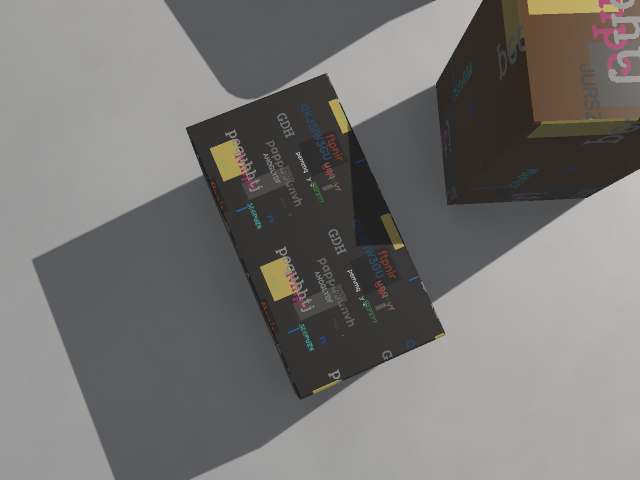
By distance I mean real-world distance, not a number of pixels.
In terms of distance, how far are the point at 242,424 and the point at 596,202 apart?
0.722 feet

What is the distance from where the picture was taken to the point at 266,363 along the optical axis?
372 millimetres

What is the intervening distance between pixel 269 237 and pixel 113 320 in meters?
0.11

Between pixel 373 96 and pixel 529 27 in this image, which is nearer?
pixel 529 27

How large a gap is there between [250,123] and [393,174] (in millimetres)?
107

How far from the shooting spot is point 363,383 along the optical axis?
374 millimetres

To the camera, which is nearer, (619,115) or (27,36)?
(619,115)

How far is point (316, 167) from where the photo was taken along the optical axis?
0.31 m

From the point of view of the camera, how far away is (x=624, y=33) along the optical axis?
26.9 centimetres

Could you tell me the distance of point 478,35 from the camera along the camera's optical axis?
0.32m

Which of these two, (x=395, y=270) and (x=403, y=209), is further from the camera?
(x=403, y=209)

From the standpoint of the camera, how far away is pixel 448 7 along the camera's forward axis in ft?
1.35

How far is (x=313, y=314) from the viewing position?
301mm

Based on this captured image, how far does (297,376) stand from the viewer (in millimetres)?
296

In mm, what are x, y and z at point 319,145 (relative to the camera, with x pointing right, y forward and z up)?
(0, 313, 40)

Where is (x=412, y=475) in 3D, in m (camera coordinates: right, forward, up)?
(0.046, 0.367, -0.117)

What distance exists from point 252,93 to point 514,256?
6.46 inches
